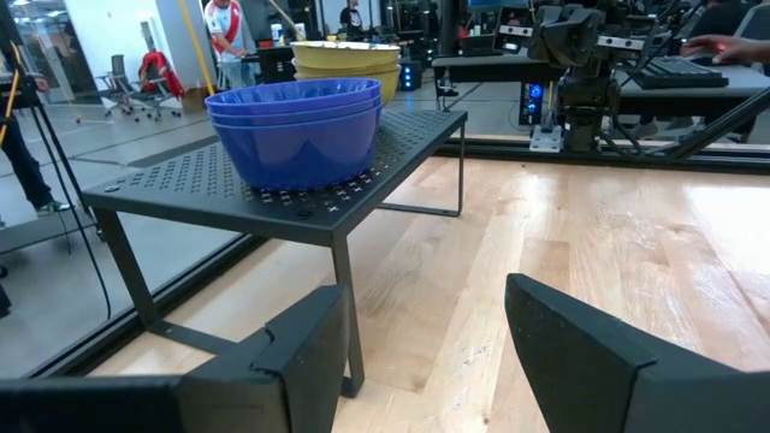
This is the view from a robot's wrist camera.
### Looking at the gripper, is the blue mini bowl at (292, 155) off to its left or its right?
left

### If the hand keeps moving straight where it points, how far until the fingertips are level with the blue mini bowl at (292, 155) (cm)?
~14 cm

